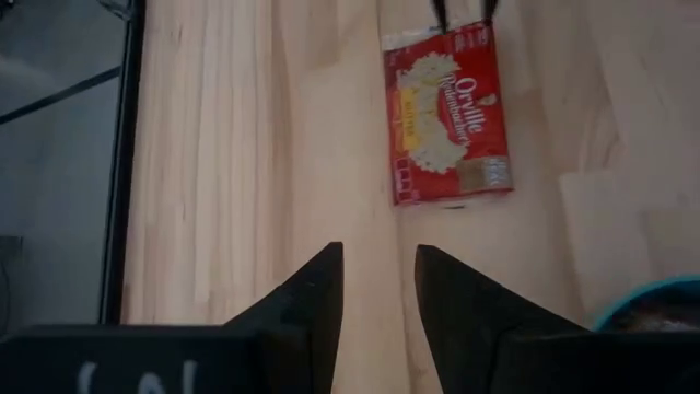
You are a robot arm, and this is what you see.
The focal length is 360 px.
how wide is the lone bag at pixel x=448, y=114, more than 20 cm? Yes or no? no
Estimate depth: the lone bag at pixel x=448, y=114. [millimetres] 317 mm
